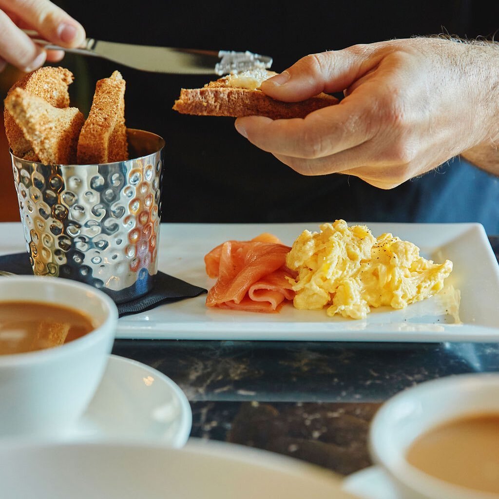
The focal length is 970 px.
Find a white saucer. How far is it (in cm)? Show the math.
Pixel: (135, 407)
Opposite edges: (87, 408), (190, 407)
Apparent span = sqrt((190 - 87)^2 + (408 - 407)^2) = 103 px
True span: about 4.6 cm
Depth = focal length * true span / apparent span = 970 * 4.6 / 103 = 43.3 cm
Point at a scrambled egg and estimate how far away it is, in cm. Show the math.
Pixel: (359, 271)
Opposite edges: (286, 263), (448, 275)
Apparent span = sqrt((448 - 286)^2 + (275 - 263)^2) = 162 px
True span: about 10.0 cm
Depth = focal length * true span / apparent span = 970 * 10.0 / 162 = 59.9 cm
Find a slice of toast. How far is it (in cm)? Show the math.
Pixel: (244, 99)
Opposite edges: (180, 96), (335, 102)
Apparent span = sqrt((335 - 180)^2 + (102 - 96)^2) = 155 px
True span: about 9.3 cm
Depth = focal length * true span / apparent span = 970 * 9.3 / 155 = 58.2 cm
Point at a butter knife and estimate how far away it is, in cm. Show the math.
Pixel: (164, 57)
Opposite edges: (25, 31), (268, 67)
Apparent span = sqrt((268 - 25)^2 + (67 - 31)^2) = 246 px
True span: about 14.7 cm
Depth = focal length * true span / apparent span = 970 * 14.7 / 246 = 58.0 cm
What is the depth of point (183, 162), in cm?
78.3
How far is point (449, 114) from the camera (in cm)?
59.9
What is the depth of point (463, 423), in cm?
35.7
